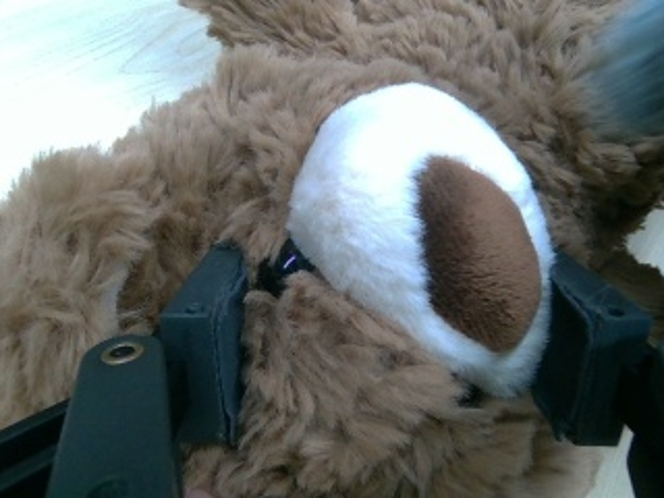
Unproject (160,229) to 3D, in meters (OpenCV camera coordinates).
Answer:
(-0.036, -0.004, 0.095)

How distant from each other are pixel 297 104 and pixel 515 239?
0.182ft

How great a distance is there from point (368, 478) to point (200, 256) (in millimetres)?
56

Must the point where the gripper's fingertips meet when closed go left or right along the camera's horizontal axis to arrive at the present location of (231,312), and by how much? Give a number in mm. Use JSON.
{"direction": "left", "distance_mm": 31}

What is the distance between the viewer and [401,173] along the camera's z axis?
80mm

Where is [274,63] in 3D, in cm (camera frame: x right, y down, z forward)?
(-1.4, -4.6, 11.0)

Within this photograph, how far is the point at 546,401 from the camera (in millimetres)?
80

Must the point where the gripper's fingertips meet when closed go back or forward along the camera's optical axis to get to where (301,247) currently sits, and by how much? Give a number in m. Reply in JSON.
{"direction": "back", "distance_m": 0.024}

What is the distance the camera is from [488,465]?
8.4cm

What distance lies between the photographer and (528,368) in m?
0.081

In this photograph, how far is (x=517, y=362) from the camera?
80mm

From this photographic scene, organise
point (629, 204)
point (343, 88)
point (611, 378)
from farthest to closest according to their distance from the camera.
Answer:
1. point (629, 204)
2. point (343, 88)
3. point (611, 378)

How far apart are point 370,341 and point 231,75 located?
7.4cm

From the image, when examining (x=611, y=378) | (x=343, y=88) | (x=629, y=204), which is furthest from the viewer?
(x=629, y=204)

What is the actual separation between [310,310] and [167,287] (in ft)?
0.115

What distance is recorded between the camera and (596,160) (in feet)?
0.390

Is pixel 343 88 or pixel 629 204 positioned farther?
pixel 629 204

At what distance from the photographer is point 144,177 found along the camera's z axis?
0.307ft

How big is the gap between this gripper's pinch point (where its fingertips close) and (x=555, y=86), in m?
0.079

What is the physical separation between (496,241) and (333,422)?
0.141 feet

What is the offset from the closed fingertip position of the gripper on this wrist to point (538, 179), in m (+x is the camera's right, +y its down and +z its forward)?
(0.043, -0.025, 0.008)

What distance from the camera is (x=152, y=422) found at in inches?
2.19

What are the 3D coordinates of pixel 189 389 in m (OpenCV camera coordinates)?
(-0.024, 0.023, 0.075)

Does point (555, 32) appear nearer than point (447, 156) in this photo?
No

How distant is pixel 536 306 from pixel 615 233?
3.20 inches

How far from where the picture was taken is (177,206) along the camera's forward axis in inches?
3.76

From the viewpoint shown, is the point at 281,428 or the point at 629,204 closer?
the point at 281,428
